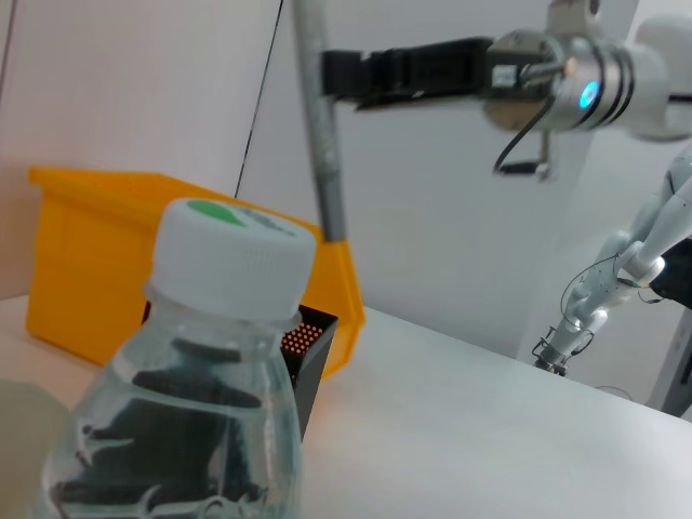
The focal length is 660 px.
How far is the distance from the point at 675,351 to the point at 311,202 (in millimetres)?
1542

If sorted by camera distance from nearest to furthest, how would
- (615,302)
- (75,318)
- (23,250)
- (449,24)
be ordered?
(75,318) → (23,250) → (449,24) → (615,302)

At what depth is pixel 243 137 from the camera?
0.821 meters

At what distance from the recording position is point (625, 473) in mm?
524

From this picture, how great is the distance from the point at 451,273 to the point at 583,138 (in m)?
0.213

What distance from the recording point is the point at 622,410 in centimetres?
68.0

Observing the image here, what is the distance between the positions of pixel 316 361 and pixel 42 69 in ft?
1.065

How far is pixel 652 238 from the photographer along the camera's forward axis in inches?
69.89

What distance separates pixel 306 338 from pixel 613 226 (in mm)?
2280

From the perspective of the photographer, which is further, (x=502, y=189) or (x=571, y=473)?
(x=502, y=189)

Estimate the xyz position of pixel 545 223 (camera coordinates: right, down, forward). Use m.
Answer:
(0.240, -0.045, 0.768)

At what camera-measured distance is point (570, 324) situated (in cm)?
187.1

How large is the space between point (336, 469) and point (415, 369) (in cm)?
23.4

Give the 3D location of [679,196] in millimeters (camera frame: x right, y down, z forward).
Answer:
(901, -175, 1761)

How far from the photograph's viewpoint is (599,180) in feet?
7.758

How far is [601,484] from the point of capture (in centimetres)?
49.0

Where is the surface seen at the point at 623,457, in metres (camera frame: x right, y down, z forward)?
(0.237, 0.163, 0.554)

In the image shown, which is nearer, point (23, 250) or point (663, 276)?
point (23, 250)

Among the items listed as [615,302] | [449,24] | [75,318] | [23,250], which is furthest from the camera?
[615,302]

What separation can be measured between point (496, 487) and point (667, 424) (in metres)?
0.323

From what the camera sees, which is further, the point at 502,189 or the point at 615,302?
the point at 615,302

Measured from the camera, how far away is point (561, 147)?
2.464ft

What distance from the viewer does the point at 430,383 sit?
23.71 inches
